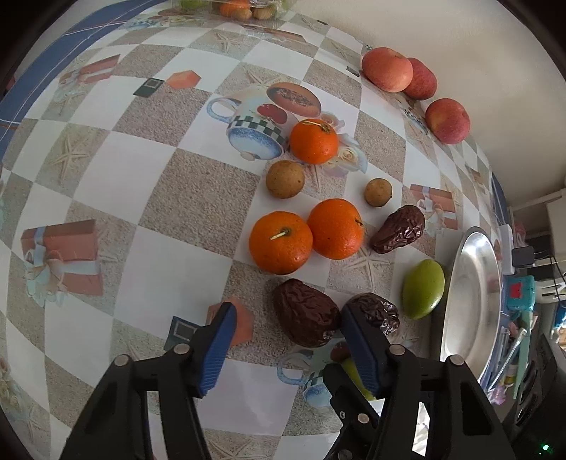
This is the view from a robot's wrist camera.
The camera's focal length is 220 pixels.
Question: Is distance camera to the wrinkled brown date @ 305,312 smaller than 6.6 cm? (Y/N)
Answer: N

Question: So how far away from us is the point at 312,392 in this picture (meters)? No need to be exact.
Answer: Roughly 0.13 m.

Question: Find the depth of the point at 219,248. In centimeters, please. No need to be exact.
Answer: I'd say 13 cm.

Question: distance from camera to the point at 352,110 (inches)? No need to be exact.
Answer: It's 7 in away.

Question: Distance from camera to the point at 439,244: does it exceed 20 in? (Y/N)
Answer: N

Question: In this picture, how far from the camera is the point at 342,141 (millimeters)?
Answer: Close to 176 mm.

